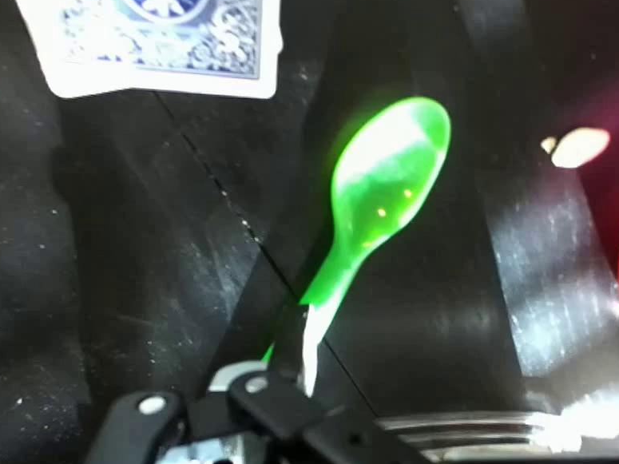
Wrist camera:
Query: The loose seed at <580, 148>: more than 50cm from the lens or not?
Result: no
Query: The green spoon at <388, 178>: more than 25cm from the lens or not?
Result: no
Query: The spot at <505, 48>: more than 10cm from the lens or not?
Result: yes
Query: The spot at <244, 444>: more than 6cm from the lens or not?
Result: yes
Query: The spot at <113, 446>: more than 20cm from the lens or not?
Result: no
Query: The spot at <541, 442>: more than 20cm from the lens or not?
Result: yes
